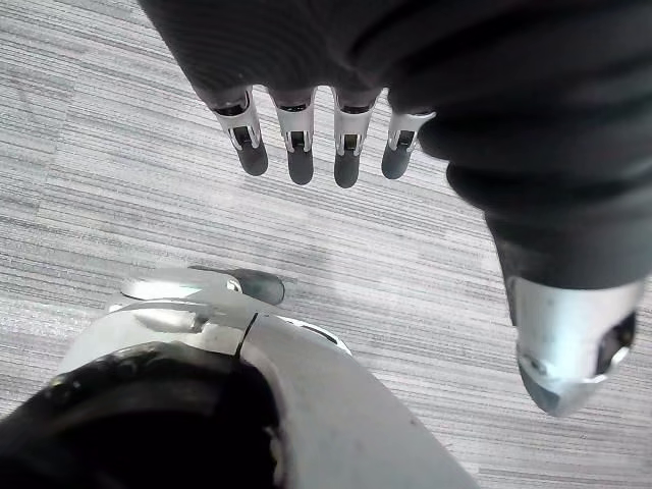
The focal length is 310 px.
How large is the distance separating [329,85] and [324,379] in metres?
0.11

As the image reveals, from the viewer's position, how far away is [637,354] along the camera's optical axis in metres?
0.72

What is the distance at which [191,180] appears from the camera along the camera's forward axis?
54.0cm

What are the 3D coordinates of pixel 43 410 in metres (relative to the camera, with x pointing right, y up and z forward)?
(-0.108, -0.058, 0.113)

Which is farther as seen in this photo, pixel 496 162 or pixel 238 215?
pixel 238 215

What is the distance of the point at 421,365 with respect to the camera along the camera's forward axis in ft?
2.04

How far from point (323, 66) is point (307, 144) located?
0.263 feet

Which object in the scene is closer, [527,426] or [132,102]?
[132,102]

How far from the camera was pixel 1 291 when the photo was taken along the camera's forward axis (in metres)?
0.49

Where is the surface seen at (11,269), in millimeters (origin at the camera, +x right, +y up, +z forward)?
(-519, -26, 491)

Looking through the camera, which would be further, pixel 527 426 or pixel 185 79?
pixel 527 426

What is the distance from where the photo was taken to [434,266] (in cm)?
62.7

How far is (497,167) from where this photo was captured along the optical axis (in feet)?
0.21

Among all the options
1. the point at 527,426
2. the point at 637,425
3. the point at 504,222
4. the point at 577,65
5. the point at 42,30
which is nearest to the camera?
the point at 577,65

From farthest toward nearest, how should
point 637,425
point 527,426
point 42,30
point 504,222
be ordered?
point 637,425
point 527,426
point 42,30
point 504,222

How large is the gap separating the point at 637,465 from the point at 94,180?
1292 mm

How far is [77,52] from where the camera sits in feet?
1.68

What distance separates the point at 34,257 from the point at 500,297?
857 mm

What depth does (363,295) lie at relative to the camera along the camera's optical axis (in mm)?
599

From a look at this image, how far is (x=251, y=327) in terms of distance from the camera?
0.562ft

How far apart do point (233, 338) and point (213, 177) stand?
452 millimetres

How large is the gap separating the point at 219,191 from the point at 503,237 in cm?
54.3

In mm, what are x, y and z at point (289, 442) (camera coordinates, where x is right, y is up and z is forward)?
(-15, -64, 104)
